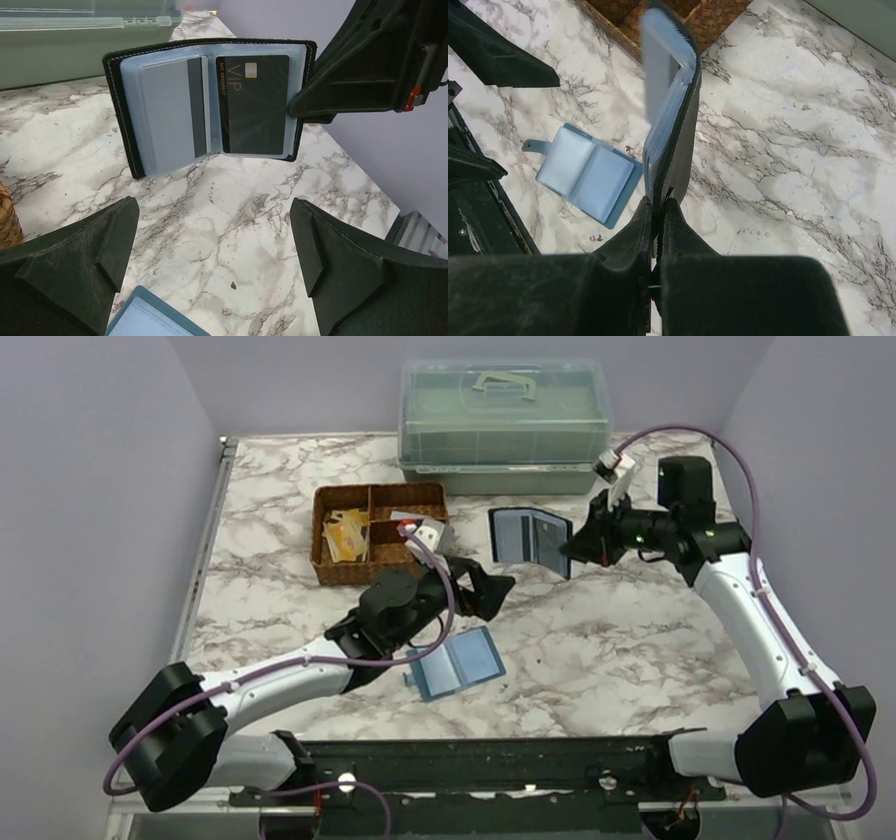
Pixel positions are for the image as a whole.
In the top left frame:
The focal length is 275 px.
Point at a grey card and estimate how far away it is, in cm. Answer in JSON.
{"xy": [168, 112], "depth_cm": 20.5}
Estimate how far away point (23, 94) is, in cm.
37.3
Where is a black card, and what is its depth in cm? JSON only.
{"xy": [253, 105], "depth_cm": 21.6}
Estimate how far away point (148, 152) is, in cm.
21.5
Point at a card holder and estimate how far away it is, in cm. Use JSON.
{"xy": [210, 91], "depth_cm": 21.4}
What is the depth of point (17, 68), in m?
0.344
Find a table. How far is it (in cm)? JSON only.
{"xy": [63, 133], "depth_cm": 36.7}
